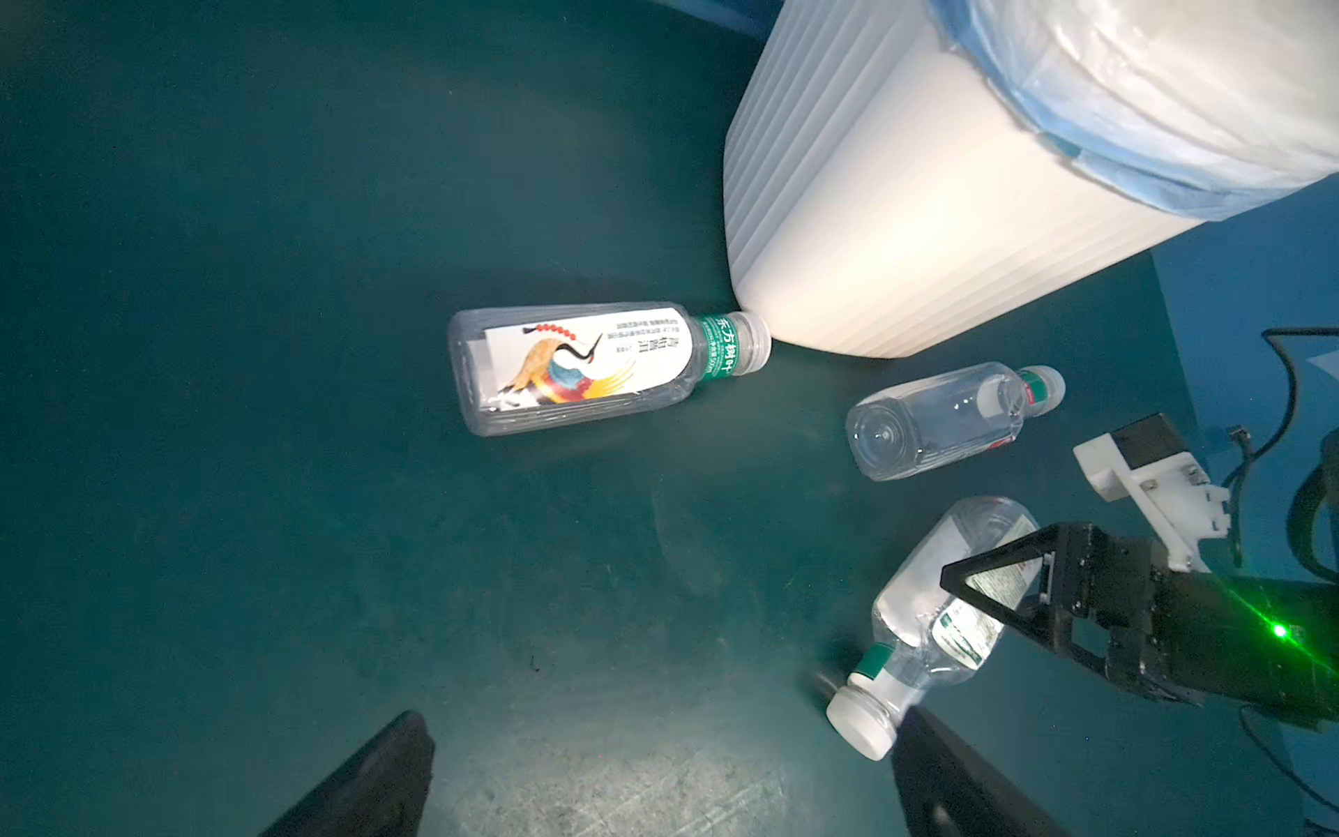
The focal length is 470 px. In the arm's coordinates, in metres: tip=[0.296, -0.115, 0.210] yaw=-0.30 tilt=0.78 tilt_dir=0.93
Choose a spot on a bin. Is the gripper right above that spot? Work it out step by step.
Bin: at (905, 239)
Going straight down, the gripper lands at: (548, 634)
Offset right in the picture ~ 0.156 m
Offset up in the picture ~ 0.187 m
Picture right, in the arm's axes = (cos(yaw), sin(yaw)) = (cos(-0.30), sin(-0.30)) = (0.955, -0.296)
Picture up, in the arm's axes = (-sin(yaw), cos(yaw)) = (0.296, 0.955)
Move = offset right * picture right + offset up * picture up = 0.156 * (0.955, -0.296) + 0.187 * (0.296, 0.955) = (0.204, 0.132) m
Goal = tip + move = (0.296, -0.115) + (0.204, 0.132) = (0.500, 0.017) m
Distance to move = sqrt(0.204**2 + 0.132**2) = 0.243 m
Lined up (within 0.02 m)? 0.243 >= 0.02, so no
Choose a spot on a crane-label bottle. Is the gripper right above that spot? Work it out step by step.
Crane-label bottle: at (602, 367)
Going straight down, the gripper lands at: (548, 634)
Offset right in the picture ~ 0.015 m
Offset up in the picture ~ 0.134 m
Picture right, in the arm's axes = (cos(yaw), sin(yaw)) = (cos(-0.30), sin(-0.30)) = (0.955, -0.296)
Picture up, in the arm's axes = (-sin(yaw), cos(yaw)) = (0.296, 0.955)
Move = offset right * picture right + offset up * picture up = 0.015 * (0.955, -0.296) + 0.134 * (0.296, 0.955) = (0.054, 0.124) m
Goal = tip + move = (0.296, -0.115) + (0.054, 0.124) = (0.350, 0.009) m
Distance to move = sqrt(0.054**2 + 0.124**2) = 0.135 m
Lined up (within 0.02 m)? 0.135 >= 0.02, so no
